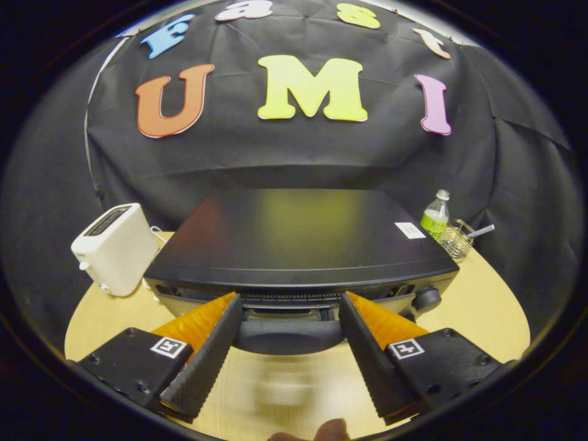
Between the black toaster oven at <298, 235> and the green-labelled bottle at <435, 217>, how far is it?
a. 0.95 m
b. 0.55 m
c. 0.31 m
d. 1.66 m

c. 0.31 m

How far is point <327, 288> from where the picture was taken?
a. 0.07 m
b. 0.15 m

b. 0.15 m

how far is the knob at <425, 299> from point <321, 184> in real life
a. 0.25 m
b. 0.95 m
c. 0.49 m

c. 0.49 m

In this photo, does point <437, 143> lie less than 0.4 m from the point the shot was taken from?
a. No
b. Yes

a. No

